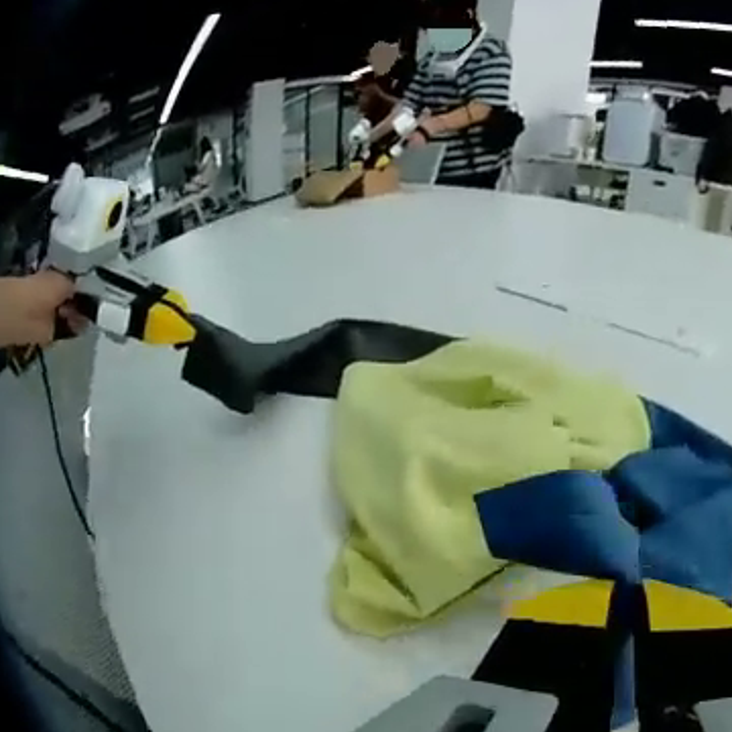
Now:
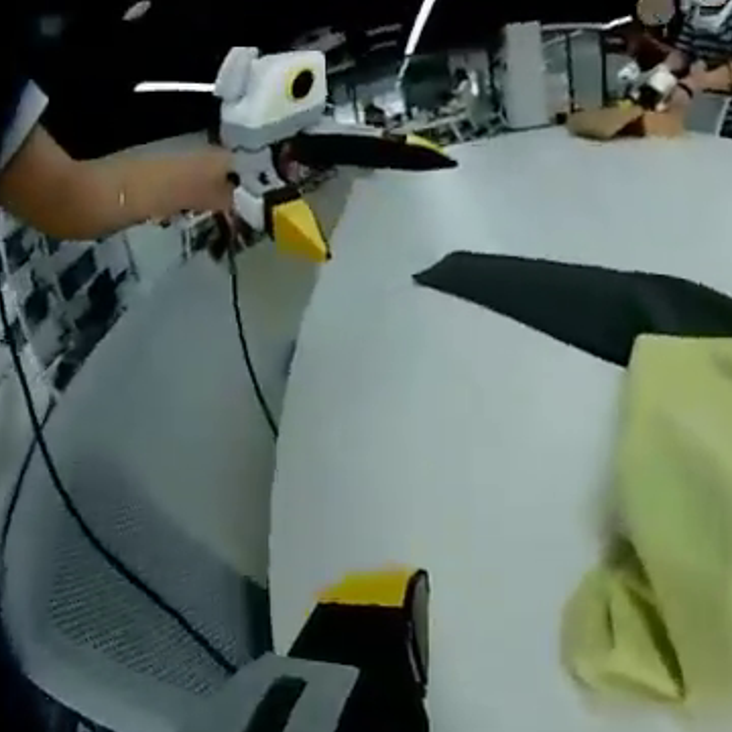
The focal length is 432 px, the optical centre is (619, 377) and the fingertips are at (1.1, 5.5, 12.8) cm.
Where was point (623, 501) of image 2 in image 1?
[344, 492]
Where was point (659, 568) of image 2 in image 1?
[369, 521]
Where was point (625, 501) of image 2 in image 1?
[345, 492]
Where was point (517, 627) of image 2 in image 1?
[292, 602]
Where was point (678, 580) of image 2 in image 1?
[380, 520]
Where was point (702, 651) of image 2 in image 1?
[410, 561]
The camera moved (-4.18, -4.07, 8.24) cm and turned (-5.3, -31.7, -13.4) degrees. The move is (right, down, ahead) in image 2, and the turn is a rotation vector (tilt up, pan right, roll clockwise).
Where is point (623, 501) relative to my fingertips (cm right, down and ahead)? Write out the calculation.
In image 1: (344, 492)
Lens distortion: large, but it mostly cancels out here
Corrected for the turn = (344, 492) rotated by (5.3, 31.7, 13.4) degrees = (602, 405)
Shift in y = 405 - 501 = -96 px
Pixels from centre = 405 - 377 = 28 px
Depth = (focal length · move down - pixels from centre · move ahead) / shift = (432 · (-4.07) - 28 · 8.24) / (-96) = (-1758.24 - 230.72) / (-96) = -1988.96 / (-96) = 20.7 cm
Right of the camera ≈ 0.2 cm
Down from the camera ≈ 6.1 cm
Offset = (right, down, depth) - fingertips = (0.2, 6.1, 20.7) - (1.1, 5.5, 12.8) = (-0.9, 0.6, 7.9) cm
Between the fingers? no
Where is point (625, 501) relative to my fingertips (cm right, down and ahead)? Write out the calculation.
In image 1: (345, 492)
Lens distortion: large, but it mostly cancels out here
Corrected for the turn = (345, 492) rotated by (5.3, 31.7, 13.4) degrees = (603, 405)
Shift in y = 405 - 501 = -96 px
Pixels from centre = 405 - 377 = 28 px
Depth = (focal length · move down - pixels from centre · move ahead) / shift = (432 · (-4.07) - 28 · 8.24) / (-96) = (-1758.24 - 230.72) / (-96) = -1988.96 / (-96) = 20.7 cm
Right of the camera ≈ 0.3 cm
Down from the camera ≈ 6.1 cm
Offset = (right, down, depth) - fingertips = (0.3, 6.1, 20.7) - (1.1, 5.5, 12.8) = (-0.8, 0.6, 7.9) cm
Between the fingers? no
